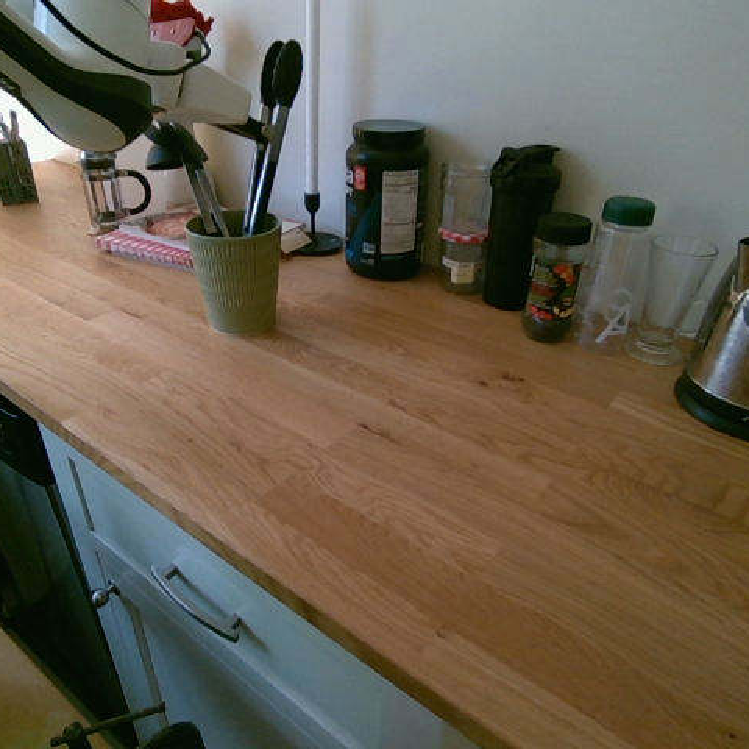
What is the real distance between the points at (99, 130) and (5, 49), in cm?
9.6
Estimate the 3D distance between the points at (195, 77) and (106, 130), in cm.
15.0
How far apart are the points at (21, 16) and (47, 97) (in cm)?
6.5
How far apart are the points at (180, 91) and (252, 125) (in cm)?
16.3
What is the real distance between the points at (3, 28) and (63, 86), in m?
0.06
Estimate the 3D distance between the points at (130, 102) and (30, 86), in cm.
7.8
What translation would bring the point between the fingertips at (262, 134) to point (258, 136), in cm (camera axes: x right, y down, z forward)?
-0.4, 0.8, -1.6
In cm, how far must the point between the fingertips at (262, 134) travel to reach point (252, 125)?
3.2
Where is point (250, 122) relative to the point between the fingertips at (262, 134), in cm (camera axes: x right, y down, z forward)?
-1.1, -0.3, -3.4
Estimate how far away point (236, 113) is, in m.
0.67
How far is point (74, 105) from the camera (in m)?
0.50
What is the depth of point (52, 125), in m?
0.53
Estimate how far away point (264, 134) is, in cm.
80.6
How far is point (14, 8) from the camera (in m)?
0.43
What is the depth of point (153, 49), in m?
0.62
